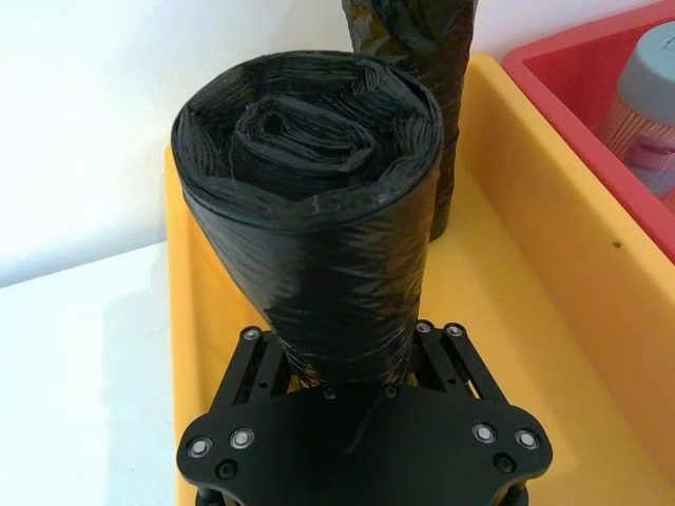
**For this photo, is pixel (531, 266) or pixel (218, 447) closer to the camera?**
pixel (218, 447)

**Camera distance of pixel (95, 399), in cm? A rough figure will do.**
22 cm

**In this image, is pixel (541, 272) over 9 cm away from the camera? True or false?**
true

**How far is pixel (439, 416) from where the picture was taken, in cm? A rough figure will do.**
10 cm

**what is distance of pixel (653, 236) to the camera
Measure in cm. A rough figure will do.**
16 cm

